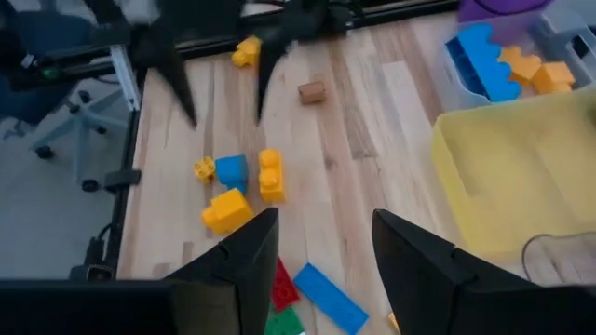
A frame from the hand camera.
the on-screen vertical direction for getting the yellow brick at pixel [272, 190] to the small blue brick at pixel [321, 291] is down
To avoid the yellow brick at pixel [272, 190], the gripper should sidestep right.
